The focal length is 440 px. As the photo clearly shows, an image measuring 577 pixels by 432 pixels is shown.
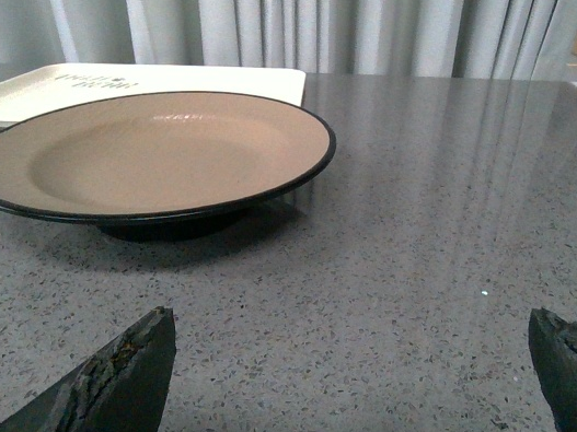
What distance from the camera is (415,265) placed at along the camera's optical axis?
24.5 cm

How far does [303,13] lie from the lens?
2.142ft

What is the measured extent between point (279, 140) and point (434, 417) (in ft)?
0.72

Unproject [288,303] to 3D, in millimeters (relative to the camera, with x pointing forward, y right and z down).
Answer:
(217, 0, 44)

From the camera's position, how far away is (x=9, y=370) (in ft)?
0.60

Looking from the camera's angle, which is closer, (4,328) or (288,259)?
(4,328)

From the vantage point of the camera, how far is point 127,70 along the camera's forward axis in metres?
0.69

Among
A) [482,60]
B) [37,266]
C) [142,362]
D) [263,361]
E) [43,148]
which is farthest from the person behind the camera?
[482,60]

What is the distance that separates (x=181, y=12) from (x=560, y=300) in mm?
668

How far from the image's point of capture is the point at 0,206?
0.20 m

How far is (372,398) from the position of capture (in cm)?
16.8

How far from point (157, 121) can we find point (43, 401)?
322 millimetres

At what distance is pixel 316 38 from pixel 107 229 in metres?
0.51

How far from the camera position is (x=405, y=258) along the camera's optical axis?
0.822 ft

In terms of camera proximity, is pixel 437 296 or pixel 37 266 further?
pixel 37 266

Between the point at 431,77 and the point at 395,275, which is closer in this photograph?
the point at 395,275

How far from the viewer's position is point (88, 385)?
0.07m

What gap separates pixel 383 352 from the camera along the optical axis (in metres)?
0.19

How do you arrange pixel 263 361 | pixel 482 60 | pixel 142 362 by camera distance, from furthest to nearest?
pixel 482 60
pixel 263 361
pixel 142 362

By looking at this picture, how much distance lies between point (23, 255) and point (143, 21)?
0.52 m

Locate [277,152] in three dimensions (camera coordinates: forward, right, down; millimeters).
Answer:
(314, -8, -45)

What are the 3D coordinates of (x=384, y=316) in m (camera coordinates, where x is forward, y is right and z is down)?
(0.208, 0.047, 0.049)

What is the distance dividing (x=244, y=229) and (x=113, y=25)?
1.918 ft
